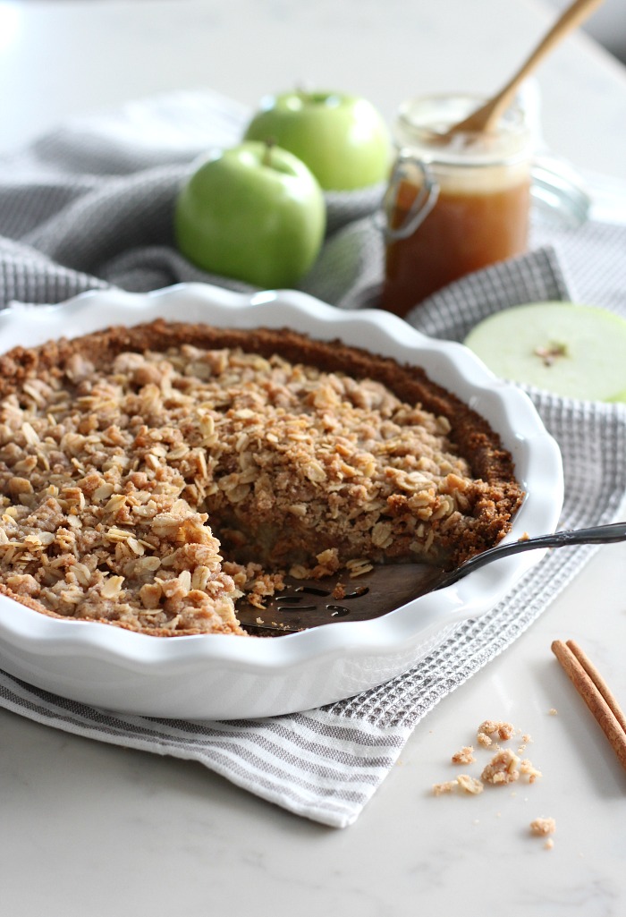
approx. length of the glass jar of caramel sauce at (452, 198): 11.5 cm
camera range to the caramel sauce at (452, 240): 82.9 cm
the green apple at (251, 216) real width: 7.7 cm
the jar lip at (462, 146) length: 6.7 cm
